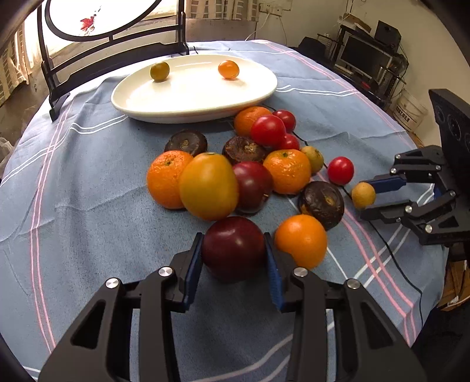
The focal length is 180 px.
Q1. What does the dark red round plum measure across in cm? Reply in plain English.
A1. Maybe 3.6 cm.

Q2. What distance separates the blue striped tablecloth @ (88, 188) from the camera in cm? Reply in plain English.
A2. Maybe 13.8 cm.

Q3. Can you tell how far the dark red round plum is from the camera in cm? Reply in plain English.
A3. I'd say 9.1 cm.

